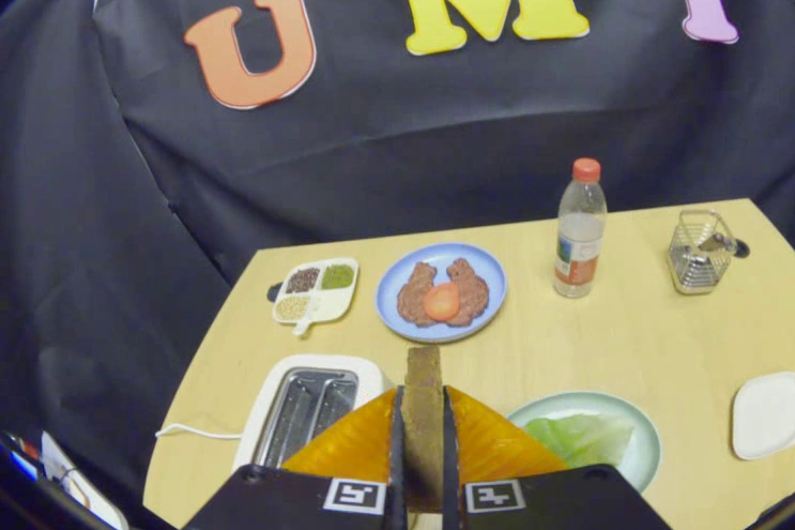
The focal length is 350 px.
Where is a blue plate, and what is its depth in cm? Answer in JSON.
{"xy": [441, 253], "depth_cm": 59.6}
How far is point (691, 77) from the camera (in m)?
0.50
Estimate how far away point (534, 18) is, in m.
0.50
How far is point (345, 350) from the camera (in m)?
0.49
